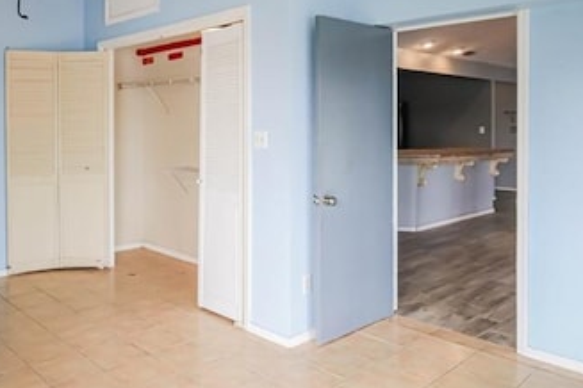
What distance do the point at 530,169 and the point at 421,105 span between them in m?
8.16

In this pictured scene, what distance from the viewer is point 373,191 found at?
3852mm

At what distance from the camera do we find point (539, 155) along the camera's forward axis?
11.1 feet

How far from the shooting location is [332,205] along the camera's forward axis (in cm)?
347

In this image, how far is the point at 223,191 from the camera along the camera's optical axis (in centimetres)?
380

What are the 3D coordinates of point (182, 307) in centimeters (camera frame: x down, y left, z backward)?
(86, 86, -409)

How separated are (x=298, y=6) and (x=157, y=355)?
235 cm

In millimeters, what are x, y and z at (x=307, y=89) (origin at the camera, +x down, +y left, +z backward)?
(-686, -92, -3406)

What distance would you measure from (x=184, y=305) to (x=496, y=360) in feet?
6.95

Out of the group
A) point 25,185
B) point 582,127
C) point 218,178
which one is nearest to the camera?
point 582,127

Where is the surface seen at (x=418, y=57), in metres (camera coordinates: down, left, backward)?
(-1.93, -1.72, -7.51)

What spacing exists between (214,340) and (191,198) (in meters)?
2.08

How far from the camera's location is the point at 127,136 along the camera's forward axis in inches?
219

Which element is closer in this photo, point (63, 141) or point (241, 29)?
point (241, 29)

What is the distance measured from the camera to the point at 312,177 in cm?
350

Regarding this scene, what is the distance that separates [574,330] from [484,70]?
6668 mm

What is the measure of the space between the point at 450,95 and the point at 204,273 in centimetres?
836

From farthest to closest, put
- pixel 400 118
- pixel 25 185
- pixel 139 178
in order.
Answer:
pixel 400 118 → pixel 139 178 → pixel 25 185

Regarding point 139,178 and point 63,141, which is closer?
point 63,141

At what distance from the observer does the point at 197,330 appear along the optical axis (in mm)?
3675

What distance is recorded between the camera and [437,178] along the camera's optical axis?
7.56m

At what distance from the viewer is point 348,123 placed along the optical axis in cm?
356

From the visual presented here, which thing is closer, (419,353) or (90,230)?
(419,353)
